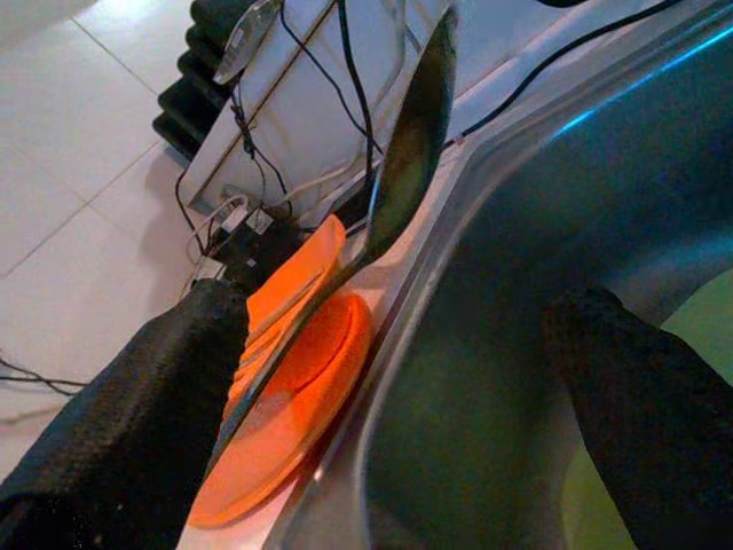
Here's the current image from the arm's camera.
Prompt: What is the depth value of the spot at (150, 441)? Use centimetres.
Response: around 6.1 cm

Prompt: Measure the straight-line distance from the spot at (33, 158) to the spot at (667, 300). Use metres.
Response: around 0.970 m

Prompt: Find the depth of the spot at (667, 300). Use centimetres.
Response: around 36.6 cm

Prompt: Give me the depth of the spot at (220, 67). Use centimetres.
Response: around 53.5 cm

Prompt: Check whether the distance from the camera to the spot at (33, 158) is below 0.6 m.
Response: no

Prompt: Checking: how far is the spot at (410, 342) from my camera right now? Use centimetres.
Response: around 32.0 cm

